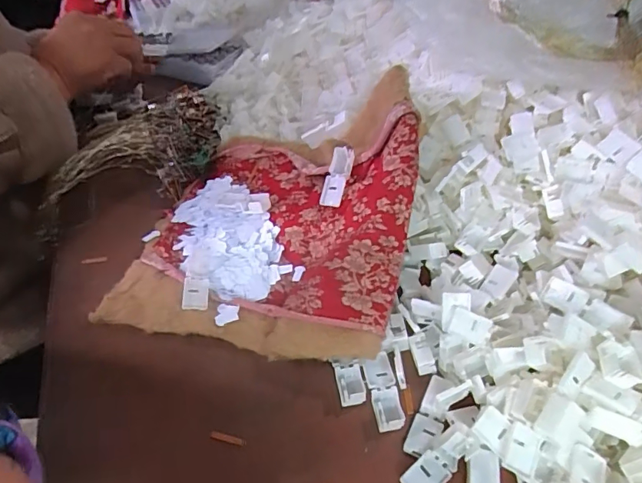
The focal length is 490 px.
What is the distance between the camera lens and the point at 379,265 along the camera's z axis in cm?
37.0

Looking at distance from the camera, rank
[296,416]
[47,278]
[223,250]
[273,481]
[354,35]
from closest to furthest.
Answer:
1. [273,481]
2. [296,416]
3. [223,250]
4. [354,35]
5. [47,278]

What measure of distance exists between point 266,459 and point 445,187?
25.2cm

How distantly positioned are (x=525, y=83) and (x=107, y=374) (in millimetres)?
407

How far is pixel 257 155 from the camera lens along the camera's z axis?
0.488 metres

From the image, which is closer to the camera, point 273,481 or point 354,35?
point 273,481

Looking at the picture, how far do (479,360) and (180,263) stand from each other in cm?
25.7

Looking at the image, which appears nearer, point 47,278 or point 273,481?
point 273,481

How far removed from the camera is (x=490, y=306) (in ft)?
1.194

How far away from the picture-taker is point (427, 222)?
429mm

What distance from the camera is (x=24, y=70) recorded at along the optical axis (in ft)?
1.625

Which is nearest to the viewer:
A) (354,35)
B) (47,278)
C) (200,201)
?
(200,201)

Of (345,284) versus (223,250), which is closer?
(345,284)

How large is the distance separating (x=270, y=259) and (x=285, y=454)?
164 mm

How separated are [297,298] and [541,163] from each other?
0.722 ft

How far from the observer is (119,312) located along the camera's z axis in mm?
393

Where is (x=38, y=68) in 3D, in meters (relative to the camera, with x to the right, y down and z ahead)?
(-0.284, -0.175, 0.496)

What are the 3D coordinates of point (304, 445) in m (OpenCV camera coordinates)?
(-0.011, 0.132, 0.319)

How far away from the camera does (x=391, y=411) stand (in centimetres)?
33.3

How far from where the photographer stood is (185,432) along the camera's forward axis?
326mm

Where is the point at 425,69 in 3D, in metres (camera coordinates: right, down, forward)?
(0.099, -0.162, 0.465)

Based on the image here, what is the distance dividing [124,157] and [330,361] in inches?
12.32

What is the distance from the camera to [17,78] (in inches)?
19.53
